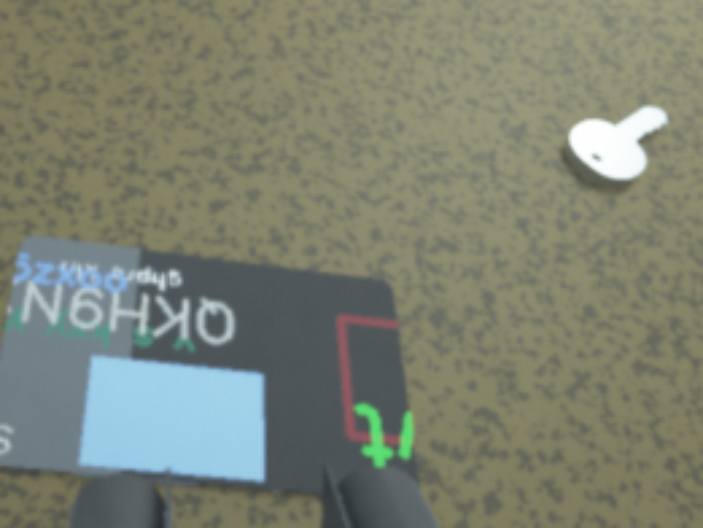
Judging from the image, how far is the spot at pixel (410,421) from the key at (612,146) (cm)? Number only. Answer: 11.6
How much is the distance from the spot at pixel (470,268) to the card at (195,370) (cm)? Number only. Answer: 7.7
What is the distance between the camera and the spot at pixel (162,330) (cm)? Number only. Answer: 15.9
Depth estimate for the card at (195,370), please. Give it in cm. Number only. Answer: 15.6
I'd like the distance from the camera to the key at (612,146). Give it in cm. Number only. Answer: 24.1
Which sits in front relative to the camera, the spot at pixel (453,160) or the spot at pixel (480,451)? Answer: spot at pixel (480,451)
